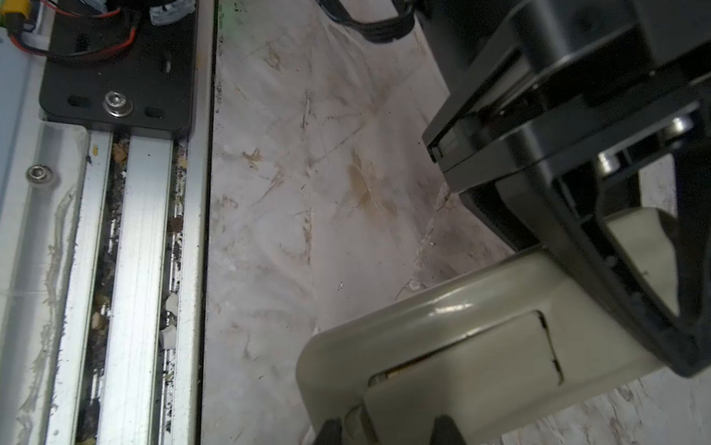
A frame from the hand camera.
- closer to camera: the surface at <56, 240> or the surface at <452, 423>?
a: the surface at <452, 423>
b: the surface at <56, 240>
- a
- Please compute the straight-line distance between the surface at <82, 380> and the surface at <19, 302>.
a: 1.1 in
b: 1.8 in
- b
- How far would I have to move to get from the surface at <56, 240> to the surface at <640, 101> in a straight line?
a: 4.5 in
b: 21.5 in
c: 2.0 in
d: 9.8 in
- d
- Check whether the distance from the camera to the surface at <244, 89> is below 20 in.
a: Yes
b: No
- a
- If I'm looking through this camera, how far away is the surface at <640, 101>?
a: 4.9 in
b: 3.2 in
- b
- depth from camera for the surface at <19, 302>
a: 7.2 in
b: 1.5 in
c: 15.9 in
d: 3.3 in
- a
